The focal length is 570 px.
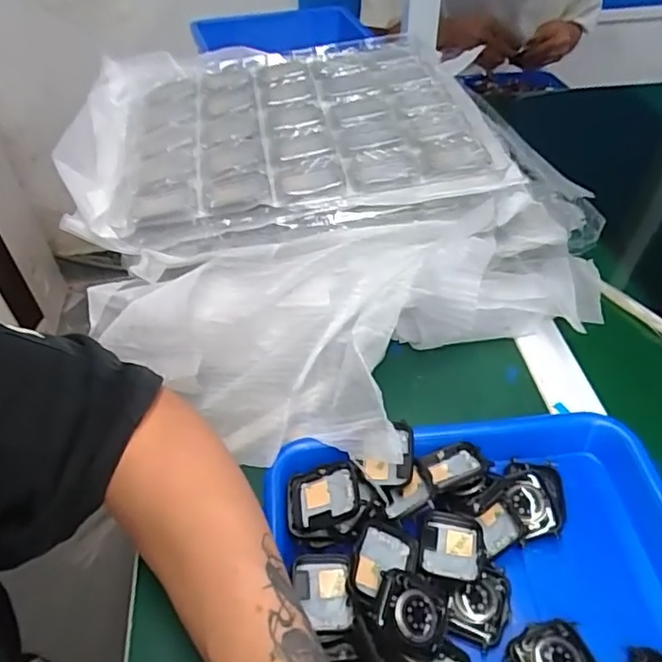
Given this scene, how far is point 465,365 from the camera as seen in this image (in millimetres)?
472

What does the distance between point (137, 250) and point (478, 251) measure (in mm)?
251

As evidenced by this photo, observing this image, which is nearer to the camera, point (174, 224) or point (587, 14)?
point (174, 224)

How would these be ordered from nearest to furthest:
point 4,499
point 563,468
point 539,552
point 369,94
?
point 4,499, point 539,552, point 563,468, point 369,94

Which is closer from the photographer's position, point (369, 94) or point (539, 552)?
point (539, 552)

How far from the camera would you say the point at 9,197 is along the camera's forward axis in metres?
1.425

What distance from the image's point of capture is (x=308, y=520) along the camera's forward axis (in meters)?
0.349

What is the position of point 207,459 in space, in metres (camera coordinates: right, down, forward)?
(-0.068, 0.071, 0.313)

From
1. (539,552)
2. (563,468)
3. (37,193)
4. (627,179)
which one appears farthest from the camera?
(37,193)

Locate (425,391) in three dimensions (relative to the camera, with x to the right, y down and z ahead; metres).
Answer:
(0.076, 0.049, 0.461)

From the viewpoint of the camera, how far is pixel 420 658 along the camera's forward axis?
0.982 ft

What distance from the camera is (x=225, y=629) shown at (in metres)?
0.252

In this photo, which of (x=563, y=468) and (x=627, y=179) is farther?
(x=627, y=179)

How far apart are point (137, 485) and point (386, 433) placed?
0.494 ft

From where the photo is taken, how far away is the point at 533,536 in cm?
34.9

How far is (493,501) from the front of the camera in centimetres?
35.1

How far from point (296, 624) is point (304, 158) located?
31.9cm

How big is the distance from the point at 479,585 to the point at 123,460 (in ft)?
0.704

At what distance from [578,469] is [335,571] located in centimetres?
18.1

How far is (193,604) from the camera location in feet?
0.888

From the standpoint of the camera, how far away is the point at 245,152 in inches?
17.91

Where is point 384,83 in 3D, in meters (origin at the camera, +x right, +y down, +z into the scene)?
(0.049, -0.228, 0.526)

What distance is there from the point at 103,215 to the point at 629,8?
1.430 m
